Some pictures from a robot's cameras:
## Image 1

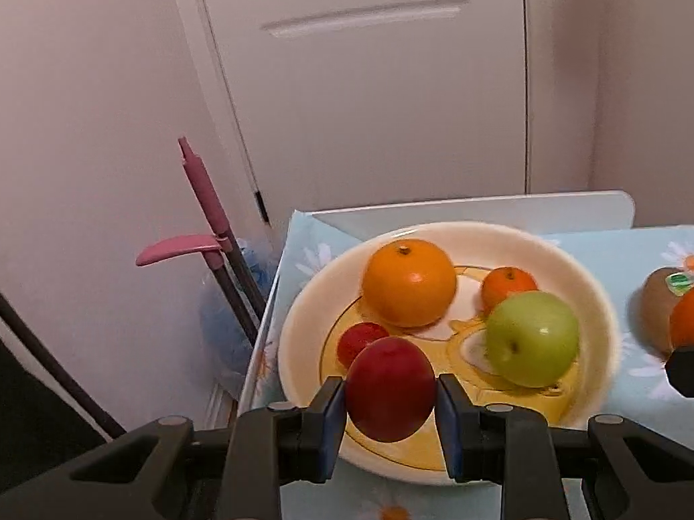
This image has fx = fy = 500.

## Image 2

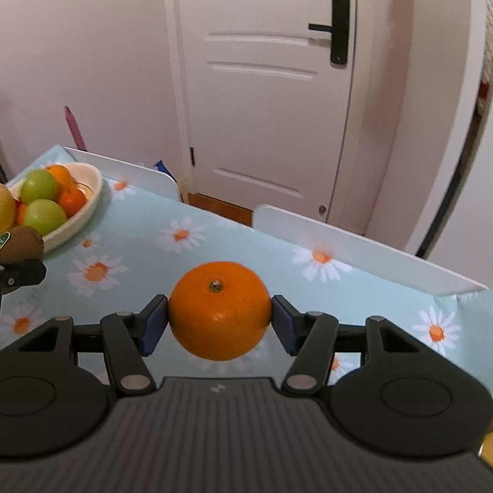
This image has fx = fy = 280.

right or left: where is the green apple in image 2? left
